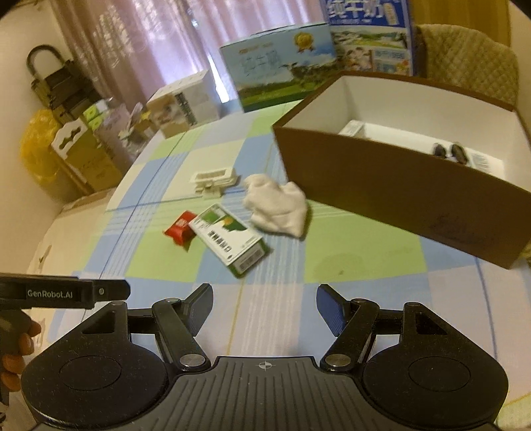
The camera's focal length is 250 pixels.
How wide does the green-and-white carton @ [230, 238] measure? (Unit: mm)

54 mm

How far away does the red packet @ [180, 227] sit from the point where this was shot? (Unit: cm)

36.3 cm

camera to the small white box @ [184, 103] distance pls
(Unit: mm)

587 mm

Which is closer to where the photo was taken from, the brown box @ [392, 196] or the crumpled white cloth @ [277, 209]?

the brown box

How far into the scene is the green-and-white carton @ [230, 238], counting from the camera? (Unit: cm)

30.9 cm

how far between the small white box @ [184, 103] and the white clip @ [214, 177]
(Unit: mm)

332 mm

